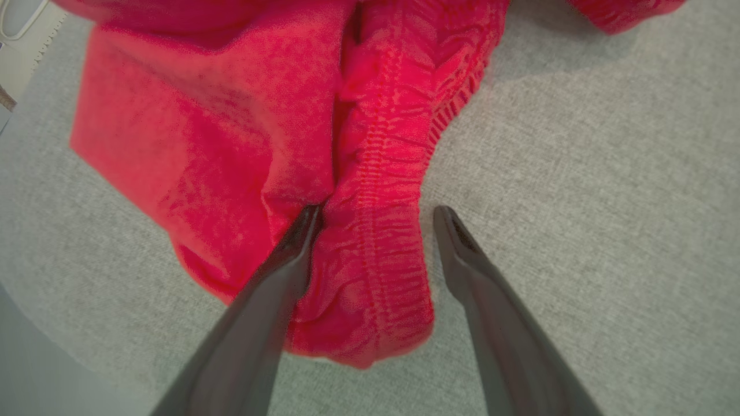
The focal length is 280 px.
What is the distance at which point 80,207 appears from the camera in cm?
10.7

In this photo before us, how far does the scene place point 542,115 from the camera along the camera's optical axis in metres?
0.102

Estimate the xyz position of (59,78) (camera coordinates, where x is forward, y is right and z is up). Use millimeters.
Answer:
(111, -131, 51)

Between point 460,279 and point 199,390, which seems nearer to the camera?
point 199,390

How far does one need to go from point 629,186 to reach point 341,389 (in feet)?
0.425

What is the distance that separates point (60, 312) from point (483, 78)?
187 mm

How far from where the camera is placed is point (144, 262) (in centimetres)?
10.5

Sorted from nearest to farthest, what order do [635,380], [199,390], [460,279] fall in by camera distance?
[199,390] → [460,279] → [635,380]

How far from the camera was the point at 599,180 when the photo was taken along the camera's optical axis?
0.100 metres

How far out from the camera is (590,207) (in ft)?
0.327

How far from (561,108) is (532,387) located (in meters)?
0.094

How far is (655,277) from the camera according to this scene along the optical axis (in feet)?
0.323

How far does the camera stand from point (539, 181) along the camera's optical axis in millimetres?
100

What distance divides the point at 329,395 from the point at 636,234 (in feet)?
0.418

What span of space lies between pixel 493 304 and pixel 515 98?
0.247 ft

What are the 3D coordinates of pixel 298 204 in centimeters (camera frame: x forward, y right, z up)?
(9.2, -2.3, -0.2)

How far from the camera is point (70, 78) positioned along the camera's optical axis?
0.363ft

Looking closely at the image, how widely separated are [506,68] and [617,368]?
0.388ft

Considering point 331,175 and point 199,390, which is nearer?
point 199,390

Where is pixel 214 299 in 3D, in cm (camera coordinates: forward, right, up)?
(10.3, -5.7, -3.7)

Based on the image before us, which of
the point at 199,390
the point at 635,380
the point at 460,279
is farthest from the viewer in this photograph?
the point at 635,380

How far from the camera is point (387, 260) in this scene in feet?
0.277

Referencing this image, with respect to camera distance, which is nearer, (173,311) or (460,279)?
(460,279)
